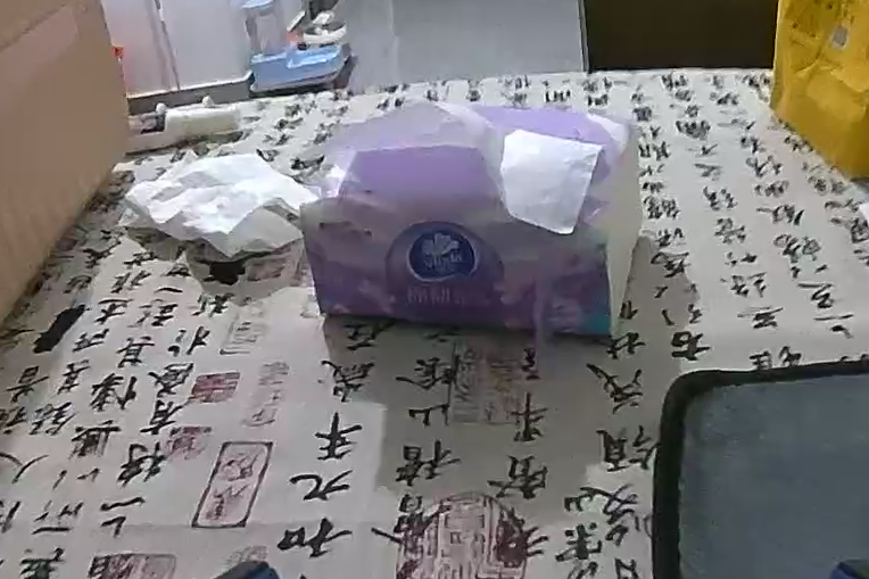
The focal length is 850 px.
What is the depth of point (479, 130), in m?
0.320
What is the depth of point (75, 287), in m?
0.421
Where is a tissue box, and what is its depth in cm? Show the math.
Location: (448, 215)
Edges: (462, 324), (478, 106)
Size in pixels = sqrt((478 - 462)^2 + (324 - 106)^2) = 219 px
Physical size ≈ 9.1 cm
Distance = focal length * physical size / size in pixels = 850 * 9.1 / 219 = 35.3 cm
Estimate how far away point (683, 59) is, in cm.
108.2
